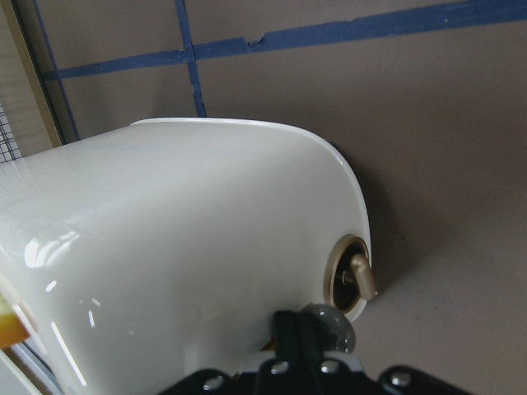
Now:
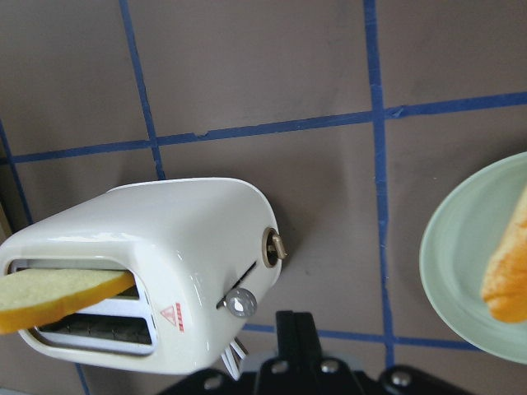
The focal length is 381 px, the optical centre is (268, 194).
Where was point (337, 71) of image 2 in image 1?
out of view
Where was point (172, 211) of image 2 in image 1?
[133, 189]
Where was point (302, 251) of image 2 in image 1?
[413, 281]
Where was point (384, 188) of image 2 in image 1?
out of view
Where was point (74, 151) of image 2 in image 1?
[107, 64]
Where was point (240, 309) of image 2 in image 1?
out of view
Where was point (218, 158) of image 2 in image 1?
[280, 87]
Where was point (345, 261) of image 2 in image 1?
[502, 325]
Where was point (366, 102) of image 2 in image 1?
out of view
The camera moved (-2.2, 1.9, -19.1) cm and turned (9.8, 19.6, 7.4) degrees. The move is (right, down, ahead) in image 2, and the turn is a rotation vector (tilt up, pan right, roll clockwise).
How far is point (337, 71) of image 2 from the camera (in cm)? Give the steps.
In image 1: out of view, so can't triangulate
Depth ≈ 34.3 cm
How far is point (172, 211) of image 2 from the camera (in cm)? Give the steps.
In image 1: (133, 189)
Lens distortion: small
With the camera's turn undone = (133, 189) rotated by (-9.8, -19.6, -7.4) degrees = (-41, 293)
Parallax in x = -41 − 172 = -213 px
Pixels from centre = -41 − 268 = -309 px
Depth = (focal length × move right − pixels from centre × move ahead) / parallax = (381 × (-2.2) − (-309) × (-19.1)) / (-213) = (-838.2 − 5901.9) / (-213) = -6740.1 / (-213) = 31.6 cm
